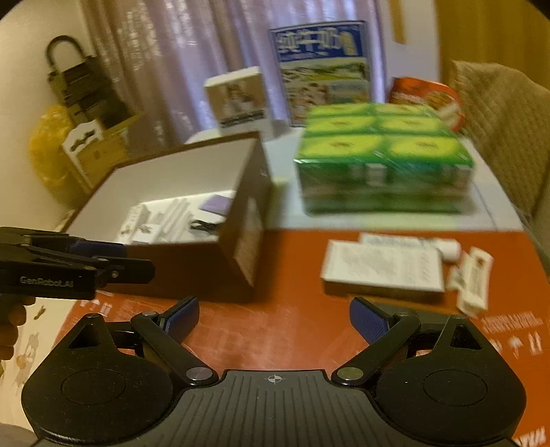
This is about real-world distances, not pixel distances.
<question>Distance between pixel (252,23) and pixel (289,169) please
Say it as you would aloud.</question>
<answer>one thousand one hundred ninety-eight millimetres</answer>
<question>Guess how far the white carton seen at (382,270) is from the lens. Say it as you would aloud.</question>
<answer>two hundred seventy millimetres</answer>
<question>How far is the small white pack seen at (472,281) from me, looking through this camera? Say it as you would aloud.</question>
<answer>two hundred thirty-four millimetres</answer>
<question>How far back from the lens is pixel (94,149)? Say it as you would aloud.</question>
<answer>one thousand thirty millimetres</answer>
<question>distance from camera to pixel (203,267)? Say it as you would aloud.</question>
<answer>two hundred seventy millimetres</answer>
